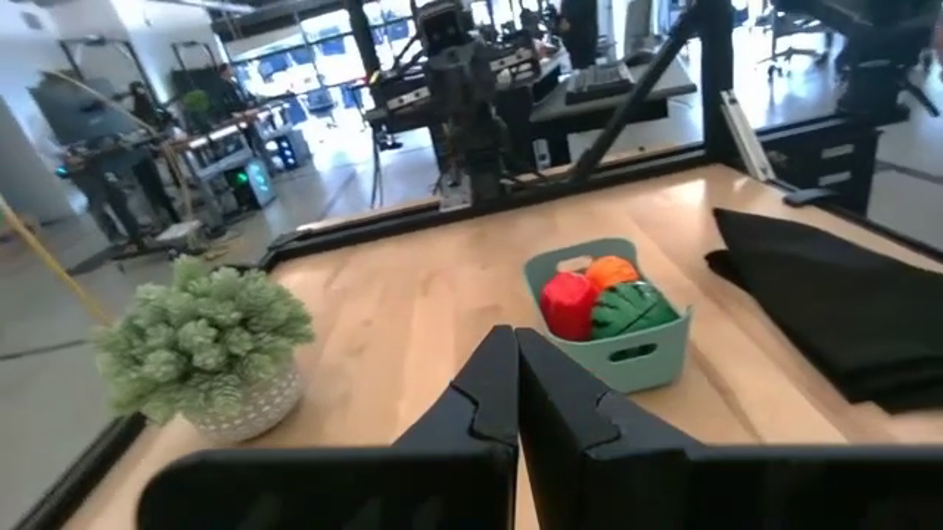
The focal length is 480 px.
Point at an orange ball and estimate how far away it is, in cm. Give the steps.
Position in the image: (610, 271)
Opposite edges: (586, 277), (632, 266)
Span in pixels = √((632 - 586)² + (277 - 266)²) = 47 px
True span ≈ 4.1 cm
Depth = focal length · true span / span in pixels = 480 · 4.1 / 47 = 41.9 cm
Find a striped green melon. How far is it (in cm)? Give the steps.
Position in the image: (634, 309)
Opposite edges: (593, 316), (663, 298)
Span in pixels = √((663 - 593)² + (316 - 298)²) = 72 px
True span ≈ 5.4 cm
Depth = focal length · true span / span in pixels = 480 · 5.4 / 72 = 36.0 cm
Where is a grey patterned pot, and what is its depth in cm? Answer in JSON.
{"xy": [273, 398], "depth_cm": 38.6}
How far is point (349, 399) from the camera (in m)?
0.421
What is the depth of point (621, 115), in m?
0.734
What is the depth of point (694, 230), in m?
0.560
